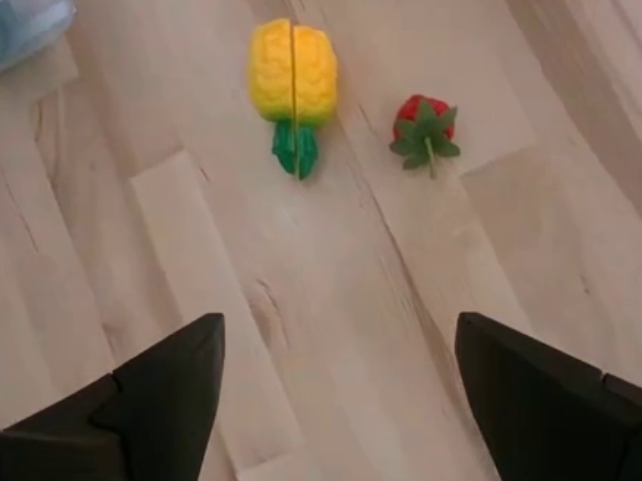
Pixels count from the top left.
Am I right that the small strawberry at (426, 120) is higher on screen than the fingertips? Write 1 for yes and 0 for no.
1
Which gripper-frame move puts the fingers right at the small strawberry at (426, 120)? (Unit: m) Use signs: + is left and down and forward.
[-0.05, -0.03, 0.15]
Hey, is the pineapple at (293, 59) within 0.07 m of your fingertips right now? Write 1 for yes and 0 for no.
0
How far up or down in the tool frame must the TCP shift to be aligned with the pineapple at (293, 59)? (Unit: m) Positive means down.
-0.06
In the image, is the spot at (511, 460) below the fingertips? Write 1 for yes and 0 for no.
1
